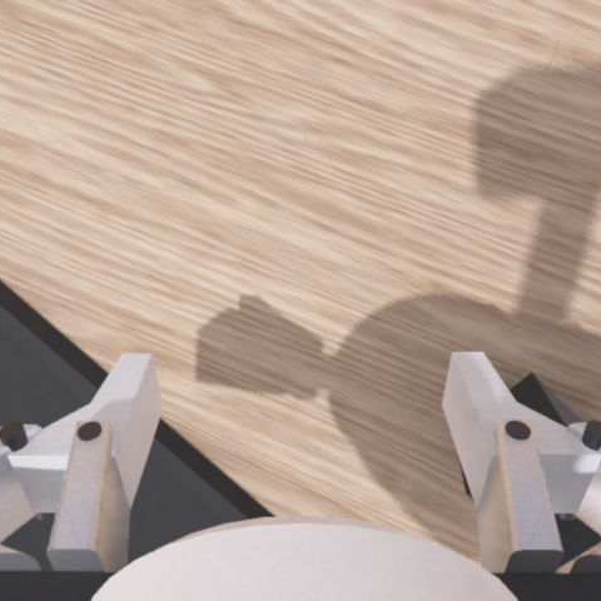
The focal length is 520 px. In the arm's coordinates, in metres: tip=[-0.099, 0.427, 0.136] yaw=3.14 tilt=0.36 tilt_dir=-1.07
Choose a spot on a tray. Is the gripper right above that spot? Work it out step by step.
Tray: at (1, 385)
Where the gripper would land: (328, 319)
Gap right in the image ≈ -0.131 m
Gap up in the image ≈ -0.031 m
Image right, in the arm's axes = (cos(yaw), sin(yaw)) = (cos(3.14), sin(3.14)) = (-1.000, 0.002)
Image up, in the arm's axes = (-sin(yaw), cos(yaw)) = (-0.002, -1.000)
Move = gap right · image right + gap up · image up = -0.131 · (-1.000, 0.002) + (-0.031) · (-0.002, -1.000) = (0.131, 0.031) m
Goal = tip + move = (-0.099, 0.427) + (0.131, 0.031) = (0.032, 0.458) m
Length of the move = √(0.131² + 0.031²) = 0.135 m
Lined up (within 0.02 m)? 0.135 ≥ 0.02, so no
